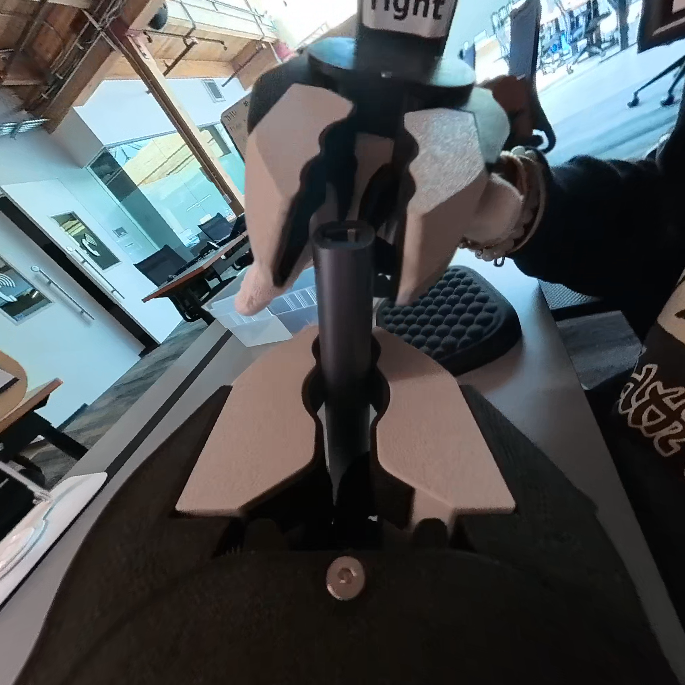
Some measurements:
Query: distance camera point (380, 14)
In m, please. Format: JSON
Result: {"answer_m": 0.152}
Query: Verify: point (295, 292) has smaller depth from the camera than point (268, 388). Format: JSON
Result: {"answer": false}
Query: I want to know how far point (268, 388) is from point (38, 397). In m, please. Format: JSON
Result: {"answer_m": 1.827}
